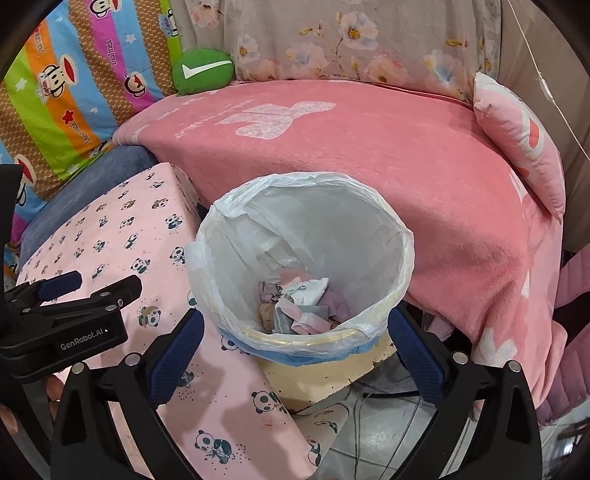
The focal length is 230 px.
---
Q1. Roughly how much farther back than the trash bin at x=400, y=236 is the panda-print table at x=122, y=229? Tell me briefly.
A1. Approximately 8.1 cm.

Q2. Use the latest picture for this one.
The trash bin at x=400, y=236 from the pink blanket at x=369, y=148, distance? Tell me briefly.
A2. 17.7 cm

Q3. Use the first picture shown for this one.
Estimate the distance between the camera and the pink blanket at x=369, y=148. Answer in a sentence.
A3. It's 33.4 cm away.

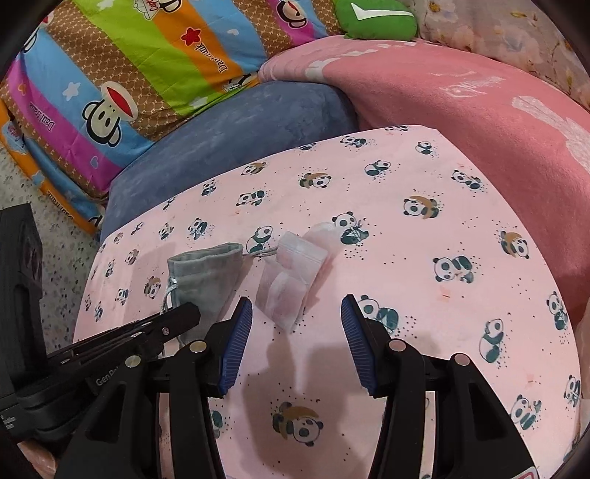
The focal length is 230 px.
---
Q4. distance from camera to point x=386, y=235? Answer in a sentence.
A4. The depth is 17.8 cm.

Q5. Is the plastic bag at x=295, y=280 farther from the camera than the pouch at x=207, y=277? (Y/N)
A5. N

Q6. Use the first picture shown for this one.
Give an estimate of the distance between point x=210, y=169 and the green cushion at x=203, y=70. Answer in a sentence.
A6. That's roughly 89.3 cm.

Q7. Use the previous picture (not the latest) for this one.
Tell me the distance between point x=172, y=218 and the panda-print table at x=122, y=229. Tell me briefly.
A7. ~11.8 cm

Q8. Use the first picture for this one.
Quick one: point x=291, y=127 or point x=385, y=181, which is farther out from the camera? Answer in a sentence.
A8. That's point x=291, y=127.

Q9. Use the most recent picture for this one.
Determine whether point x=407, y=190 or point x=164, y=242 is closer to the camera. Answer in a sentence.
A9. Point x=407, y=190 is nearer the lens.

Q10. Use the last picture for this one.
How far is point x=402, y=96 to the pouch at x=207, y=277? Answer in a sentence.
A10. They're about 40.3 cm apart.

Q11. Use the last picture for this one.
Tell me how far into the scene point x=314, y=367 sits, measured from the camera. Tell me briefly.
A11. 13.8 cm, roughly.

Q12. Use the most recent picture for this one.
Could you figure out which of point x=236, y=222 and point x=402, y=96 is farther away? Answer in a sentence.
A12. Point x=402, y=96 is further away.

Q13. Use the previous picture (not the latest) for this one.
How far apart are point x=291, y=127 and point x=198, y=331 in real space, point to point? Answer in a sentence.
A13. It's about 41.9 cm.

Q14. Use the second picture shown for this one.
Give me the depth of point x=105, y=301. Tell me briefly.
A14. 25.0 cm, roughly.

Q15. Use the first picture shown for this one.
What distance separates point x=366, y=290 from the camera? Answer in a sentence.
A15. I'd estimate 34.5 cm.

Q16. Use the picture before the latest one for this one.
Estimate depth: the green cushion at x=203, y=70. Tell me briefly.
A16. Around 84.9 cm.

